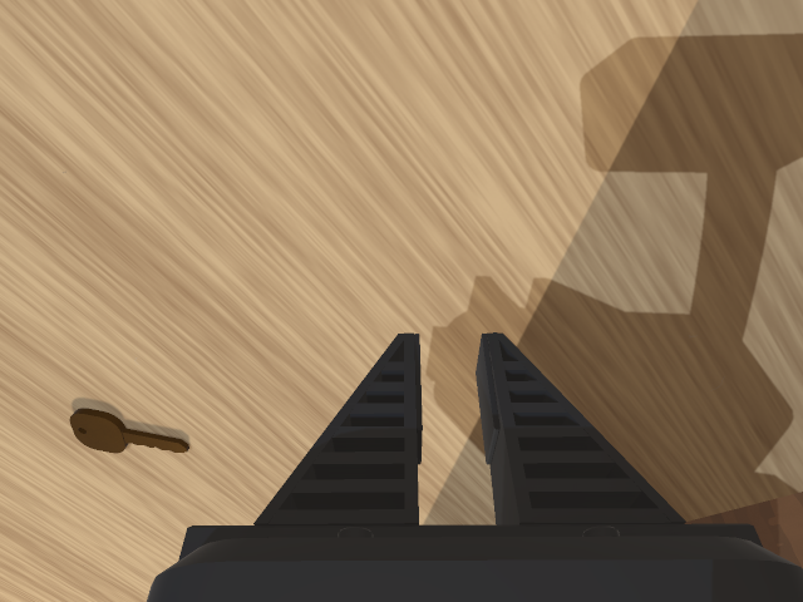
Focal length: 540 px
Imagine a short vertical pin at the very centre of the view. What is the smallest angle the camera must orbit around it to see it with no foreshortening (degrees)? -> 54°
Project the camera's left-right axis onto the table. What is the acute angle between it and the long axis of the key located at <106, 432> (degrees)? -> 6°
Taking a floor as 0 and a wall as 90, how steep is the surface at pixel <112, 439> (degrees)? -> 0°
